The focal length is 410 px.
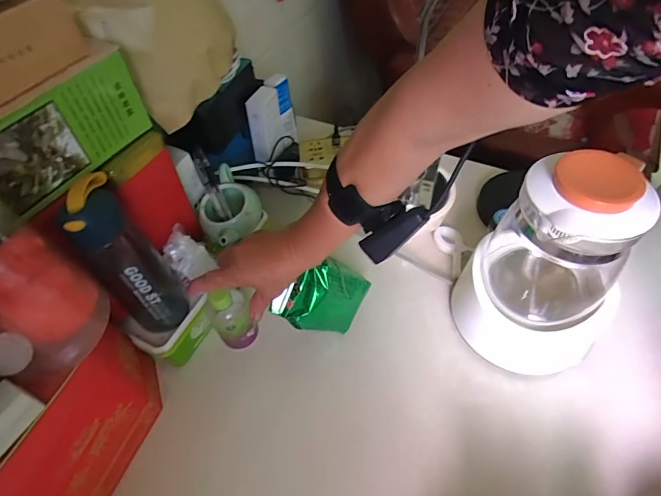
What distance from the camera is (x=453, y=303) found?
0.57 m

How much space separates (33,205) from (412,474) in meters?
0.48

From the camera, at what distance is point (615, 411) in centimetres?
48.2

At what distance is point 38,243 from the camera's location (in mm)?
343

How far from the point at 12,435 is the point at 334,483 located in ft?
1.03

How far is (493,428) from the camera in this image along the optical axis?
19.29 inches

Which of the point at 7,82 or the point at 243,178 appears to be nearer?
the point at 7,82

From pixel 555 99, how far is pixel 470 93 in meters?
0.06

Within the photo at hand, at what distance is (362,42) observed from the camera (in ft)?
3.31

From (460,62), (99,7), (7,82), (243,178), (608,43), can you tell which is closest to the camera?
(608,43)

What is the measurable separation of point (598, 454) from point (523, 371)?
11.1 cm

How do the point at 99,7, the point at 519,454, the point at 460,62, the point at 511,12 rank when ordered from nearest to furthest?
1. the point at 511,12
2. the point at 460,62
3. the point at 99,7
4. the point at 519,454

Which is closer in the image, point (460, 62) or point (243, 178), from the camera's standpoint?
point (460, 62)

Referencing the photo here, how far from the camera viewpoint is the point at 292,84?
38.81 inches

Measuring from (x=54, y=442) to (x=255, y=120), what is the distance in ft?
1.60

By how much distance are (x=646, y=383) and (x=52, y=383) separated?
0.64 meters

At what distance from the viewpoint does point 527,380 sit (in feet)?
1.69

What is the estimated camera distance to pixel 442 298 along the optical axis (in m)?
0.58

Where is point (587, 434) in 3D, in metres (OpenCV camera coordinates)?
(0.295, 0.214, 0.473)

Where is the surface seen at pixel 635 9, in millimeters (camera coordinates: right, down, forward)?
(133, -104, 180)

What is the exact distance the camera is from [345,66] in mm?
1037

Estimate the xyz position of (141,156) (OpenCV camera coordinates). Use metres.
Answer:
(-0.215, -0.105, 0.468)

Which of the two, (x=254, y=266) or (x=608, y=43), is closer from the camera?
(x=608, y=43)
